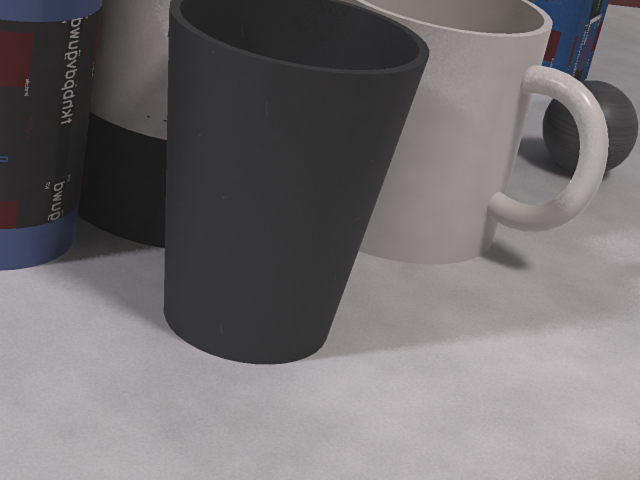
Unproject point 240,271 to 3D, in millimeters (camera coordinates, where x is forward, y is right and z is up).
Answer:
(367, -23, -9)

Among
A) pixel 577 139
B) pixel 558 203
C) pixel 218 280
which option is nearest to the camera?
pixel 218 280

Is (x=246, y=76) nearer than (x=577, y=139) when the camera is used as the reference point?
Yes

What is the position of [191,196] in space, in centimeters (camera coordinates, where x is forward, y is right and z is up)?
(36.4, -3.7, 1.2)

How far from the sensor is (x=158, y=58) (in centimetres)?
41.2

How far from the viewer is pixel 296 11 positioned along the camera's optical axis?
39.9cm

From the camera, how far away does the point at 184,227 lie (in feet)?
1.22

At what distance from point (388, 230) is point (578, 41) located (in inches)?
10.29

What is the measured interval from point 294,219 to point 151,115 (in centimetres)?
8.8

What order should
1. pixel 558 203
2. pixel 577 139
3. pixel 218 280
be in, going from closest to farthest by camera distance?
pixel 218 280 → pixel 558 203 → pixel 577 139

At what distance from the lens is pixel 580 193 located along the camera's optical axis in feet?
1.47

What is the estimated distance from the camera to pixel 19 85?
0.38 meters

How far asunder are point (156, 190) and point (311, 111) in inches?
4.29

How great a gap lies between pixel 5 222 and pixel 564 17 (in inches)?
14.43

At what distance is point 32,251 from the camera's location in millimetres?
409

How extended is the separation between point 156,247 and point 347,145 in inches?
4.56

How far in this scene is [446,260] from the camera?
47.1 cm

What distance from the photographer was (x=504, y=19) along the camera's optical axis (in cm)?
49.4

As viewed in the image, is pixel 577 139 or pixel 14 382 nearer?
pixel 14 382

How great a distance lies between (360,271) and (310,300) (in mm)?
78

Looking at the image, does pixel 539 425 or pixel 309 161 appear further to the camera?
pixel 539 425

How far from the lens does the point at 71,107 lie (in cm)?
39.6

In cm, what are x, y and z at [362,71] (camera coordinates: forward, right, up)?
(33.9, 1.1, 4.5)
